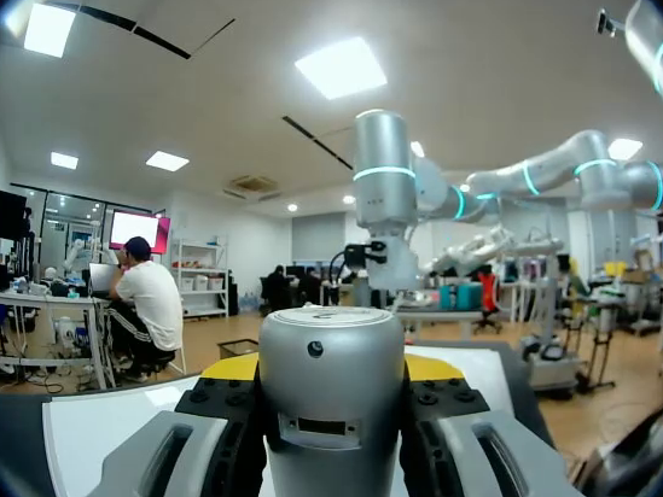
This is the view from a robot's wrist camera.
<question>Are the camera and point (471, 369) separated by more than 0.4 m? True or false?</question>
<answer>True.</answer>
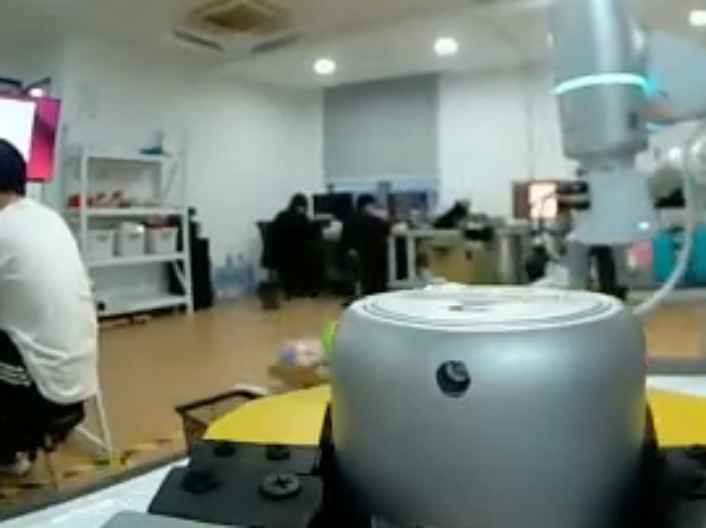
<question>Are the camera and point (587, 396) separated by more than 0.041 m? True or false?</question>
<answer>True.</answer>
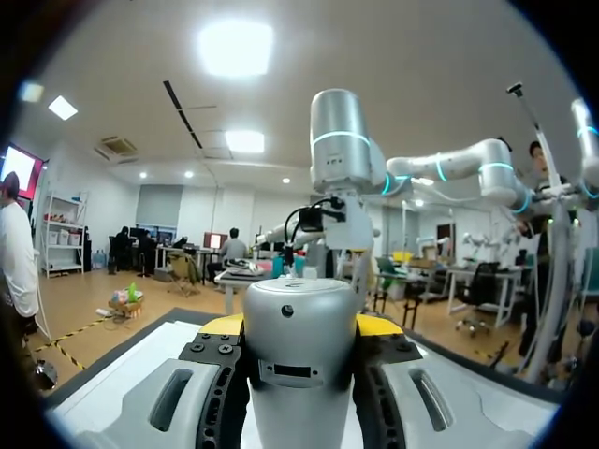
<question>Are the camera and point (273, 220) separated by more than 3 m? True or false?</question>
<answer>True.</answer>
